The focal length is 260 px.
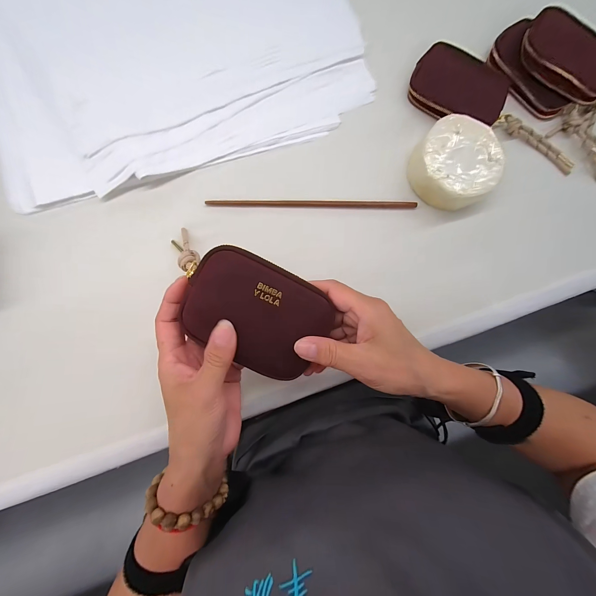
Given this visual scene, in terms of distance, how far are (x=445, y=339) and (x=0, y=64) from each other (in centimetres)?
58.9

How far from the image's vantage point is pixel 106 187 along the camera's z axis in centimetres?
27.6

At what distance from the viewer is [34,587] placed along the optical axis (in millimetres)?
1213

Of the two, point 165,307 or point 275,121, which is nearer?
point 165,307

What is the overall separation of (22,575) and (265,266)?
2.040 m

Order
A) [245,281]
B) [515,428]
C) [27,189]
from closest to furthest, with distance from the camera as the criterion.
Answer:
[245,281] → [515,428] → [27,189]

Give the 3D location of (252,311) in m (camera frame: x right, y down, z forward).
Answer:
(-0.035, 0.010, 0.197)

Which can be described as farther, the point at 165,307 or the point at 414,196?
the point at 414,196

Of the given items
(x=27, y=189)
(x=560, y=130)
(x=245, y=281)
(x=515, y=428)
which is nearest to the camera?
(x=245, y=281)

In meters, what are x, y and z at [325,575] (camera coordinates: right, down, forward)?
(0.015, 0.150, 0.139)

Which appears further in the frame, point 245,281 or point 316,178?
point 316,178

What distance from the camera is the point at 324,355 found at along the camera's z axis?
0.640 ft

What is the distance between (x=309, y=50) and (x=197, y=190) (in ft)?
0.732

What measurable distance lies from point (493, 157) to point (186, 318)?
359mm

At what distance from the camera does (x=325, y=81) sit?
0.308 metres

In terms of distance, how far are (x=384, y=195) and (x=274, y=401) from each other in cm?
27.7

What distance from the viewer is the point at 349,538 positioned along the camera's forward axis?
0.149 metres

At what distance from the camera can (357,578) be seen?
0.135 meters

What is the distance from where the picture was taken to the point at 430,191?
0.294 metres

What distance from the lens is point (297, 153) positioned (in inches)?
11.97

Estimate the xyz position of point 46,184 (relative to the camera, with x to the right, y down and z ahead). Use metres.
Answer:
(-0.265, -0.120, 0.271)

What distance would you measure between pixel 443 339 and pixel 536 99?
332mm

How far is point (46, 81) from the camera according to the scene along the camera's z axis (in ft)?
0.901
